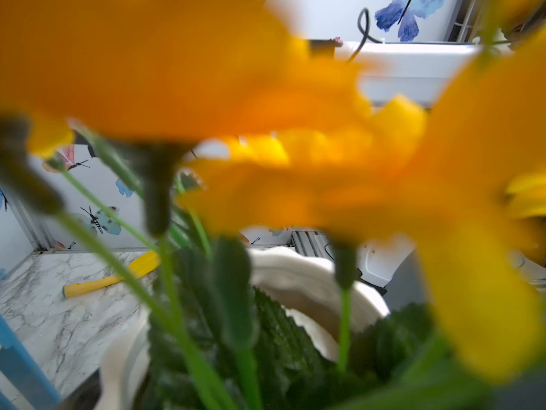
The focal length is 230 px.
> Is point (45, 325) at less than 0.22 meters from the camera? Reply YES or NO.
NO
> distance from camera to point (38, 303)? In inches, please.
17.2 inches
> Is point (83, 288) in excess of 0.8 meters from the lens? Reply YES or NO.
NO
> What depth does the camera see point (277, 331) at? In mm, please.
111 millimeters
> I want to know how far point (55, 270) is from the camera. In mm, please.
510 millimeters
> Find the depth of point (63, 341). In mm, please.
385 millimeters
